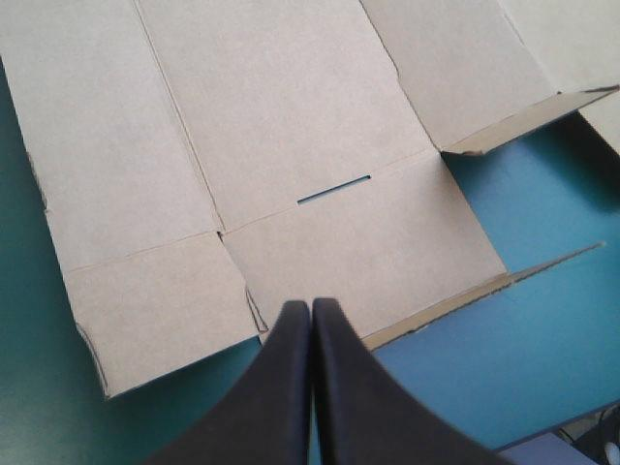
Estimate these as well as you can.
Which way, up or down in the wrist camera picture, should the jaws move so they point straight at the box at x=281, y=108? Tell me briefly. In the picture, up.
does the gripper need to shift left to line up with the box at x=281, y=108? Yes
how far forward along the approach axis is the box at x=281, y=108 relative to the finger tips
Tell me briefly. 25.5 centimetres in the pointing direction.
